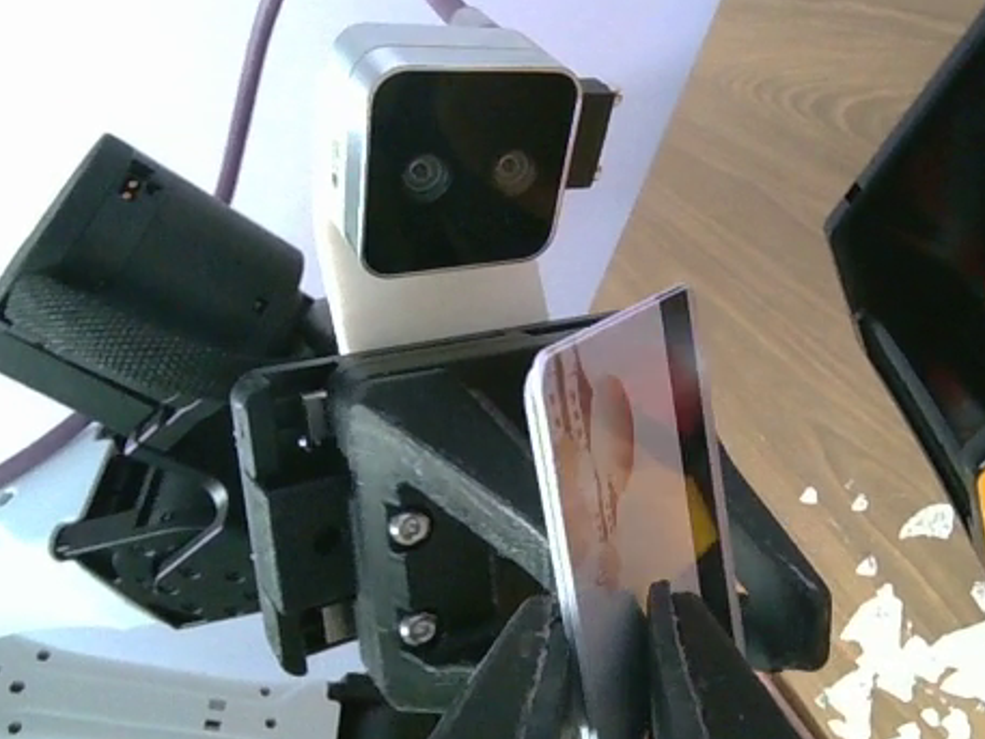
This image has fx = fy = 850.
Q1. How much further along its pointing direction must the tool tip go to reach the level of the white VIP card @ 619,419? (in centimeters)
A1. 0.5 cm.

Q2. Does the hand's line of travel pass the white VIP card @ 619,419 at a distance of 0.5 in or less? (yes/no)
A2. No.

